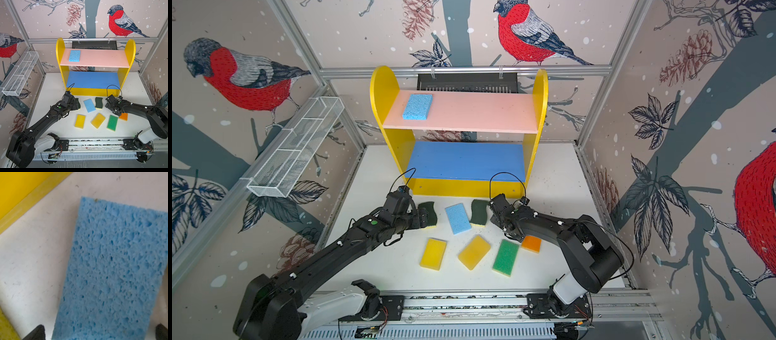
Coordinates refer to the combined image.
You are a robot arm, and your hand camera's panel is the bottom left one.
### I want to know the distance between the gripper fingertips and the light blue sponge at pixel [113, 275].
The light blue sponge at pixel [113, 275] lies roughly 46 millimetres from the fingertips.

